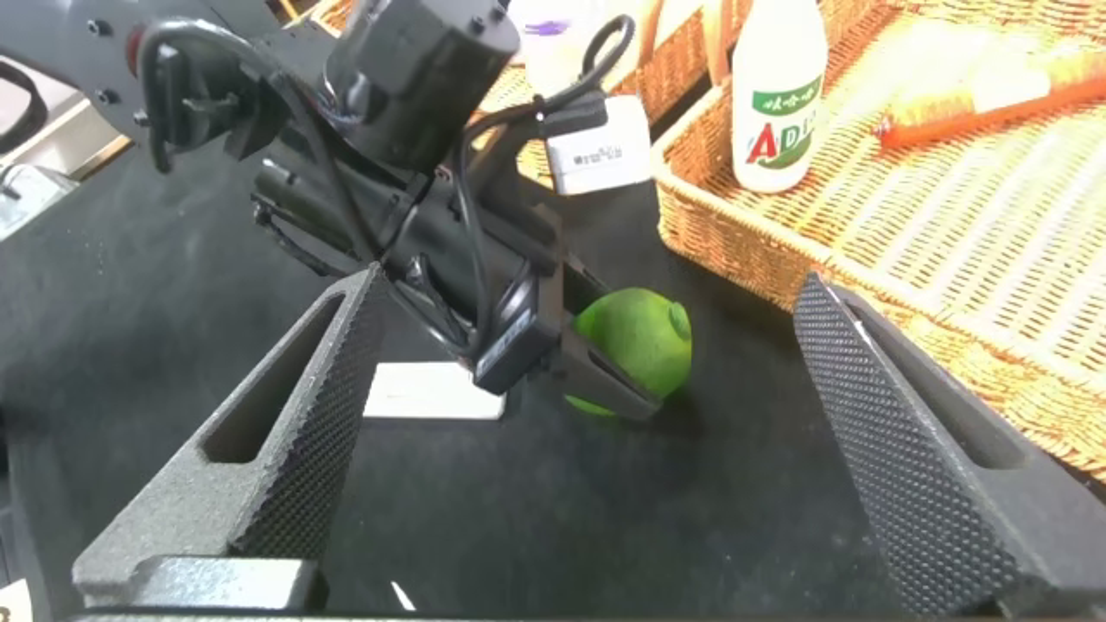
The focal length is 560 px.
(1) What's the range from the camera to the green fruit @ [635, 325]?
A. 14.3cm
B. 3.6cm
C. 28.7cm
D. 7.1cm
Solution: C
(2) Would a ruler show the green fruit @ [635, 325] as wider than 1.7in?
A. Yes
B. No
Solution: A
